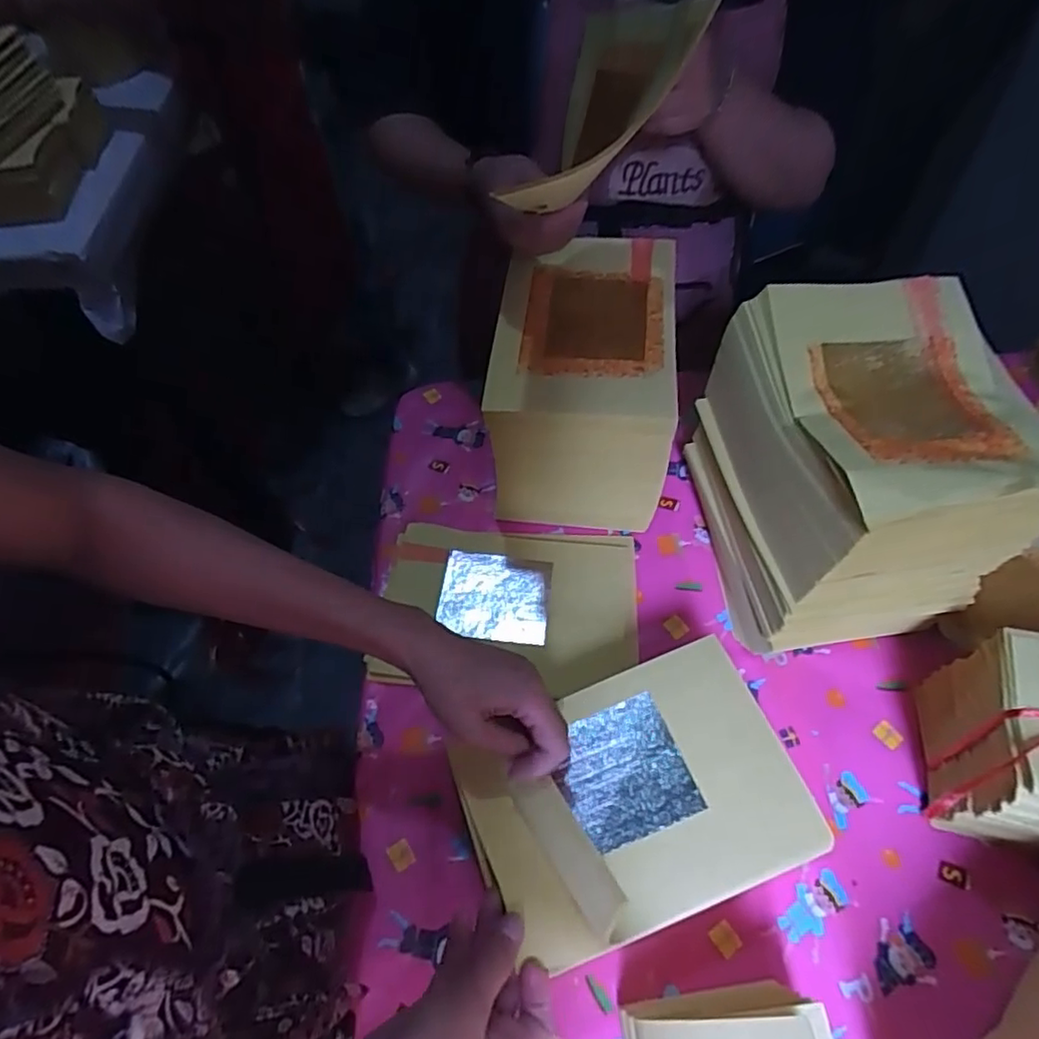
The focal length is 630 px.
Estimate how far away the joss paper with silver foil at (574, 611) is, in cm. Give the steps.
Edge pixels: (382, 592), (637, 609)
Physical size ≈ 24.9 cm
Apparent size = √((637 - 382)² + (609 - 592)²) = 256 px
Distance = focal length × physical size / apparent size = 630 × 24.9 / 256 = 61.3 cm
